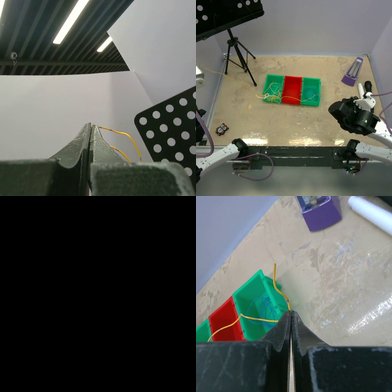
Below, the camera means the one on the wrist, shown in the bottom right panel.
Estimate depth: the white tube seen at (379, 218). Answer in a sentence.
The camera is 34.6 cm from the white tube seen at (379, 218).
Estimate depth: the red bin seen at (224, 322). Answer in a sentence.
The camera is 52.5 cm from the red bin seen at (224, 322).
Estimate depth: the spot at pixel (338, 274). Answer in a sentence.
The camera is 39.4 cm from the spot at pixel (338, 274).
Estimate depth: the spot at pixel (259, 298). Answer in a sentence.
The camera is 50.3 cm from the spot at pixel (259, 298).
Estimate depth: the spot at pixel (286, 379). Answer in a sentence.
The camera is 6.6 cm from the spot at pixel (286, 379).
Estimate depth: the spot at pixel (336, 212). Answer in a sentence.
The camera is 40.6 cm from the spot at pixel (336, 212).
